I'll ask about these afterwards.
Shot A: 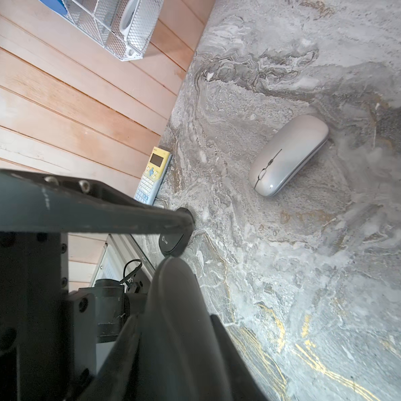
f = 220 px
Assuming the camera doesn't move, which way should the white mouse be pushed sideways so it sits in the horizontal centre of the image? left
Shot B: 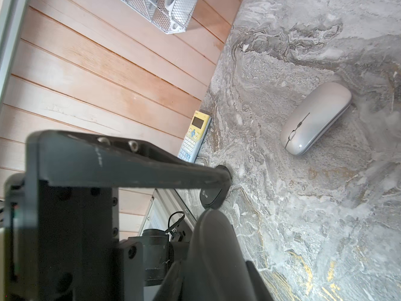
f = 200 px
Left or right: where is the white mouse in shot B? right
